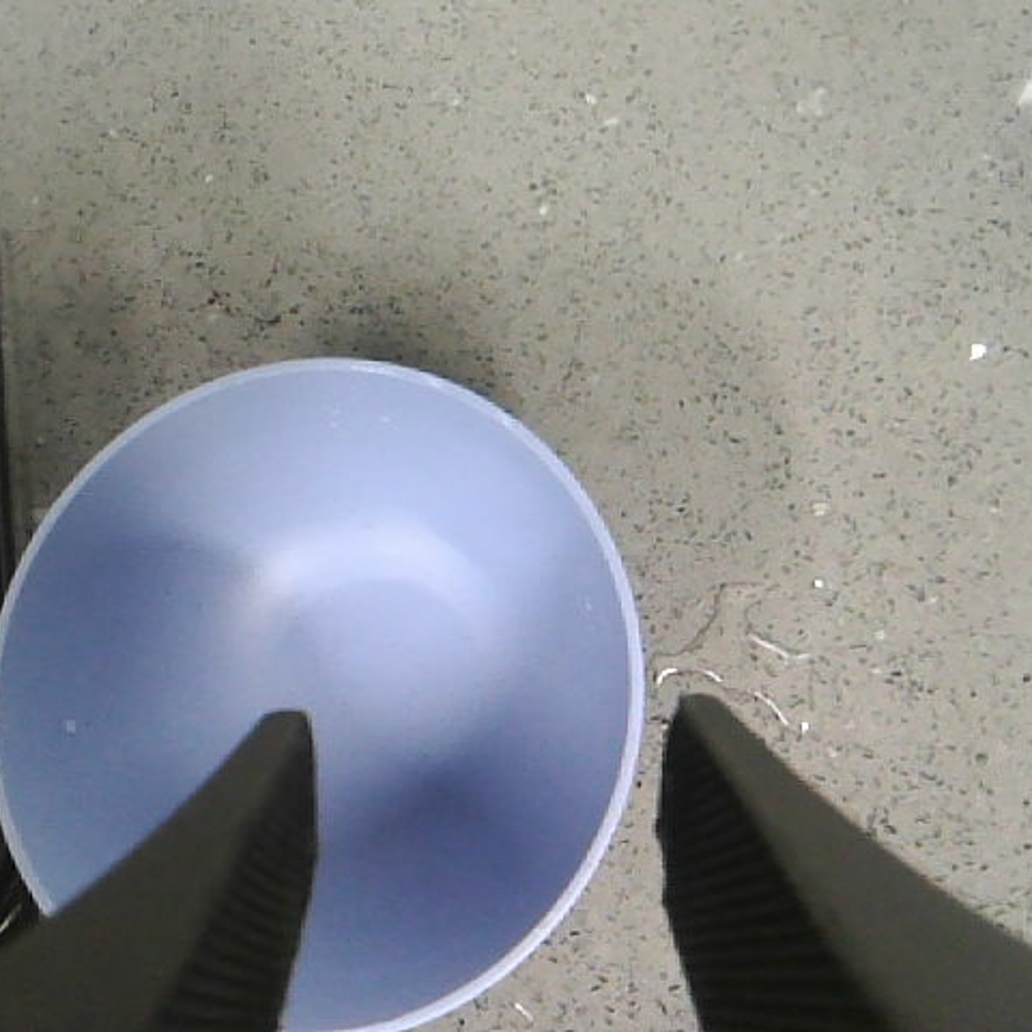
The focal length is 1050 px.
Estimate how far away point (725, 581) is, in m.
0.301
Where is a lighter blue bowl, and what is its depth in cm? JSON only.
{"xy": [338, 538], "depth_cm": 30.6}
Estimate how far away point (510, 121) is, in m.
0.347
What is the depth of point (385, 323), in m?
0.334
